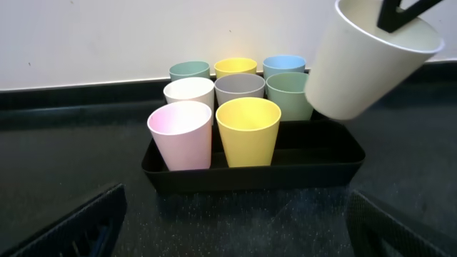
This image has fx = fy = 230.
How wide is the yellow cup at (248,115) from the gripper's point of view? Approximately 6.2 centimeters.
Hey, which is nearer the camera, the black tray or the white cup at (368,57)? The white cup.
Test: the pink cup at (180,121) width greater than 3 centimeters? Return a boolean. True
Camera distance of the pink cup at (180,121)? Approximately 30.5 centimeters.
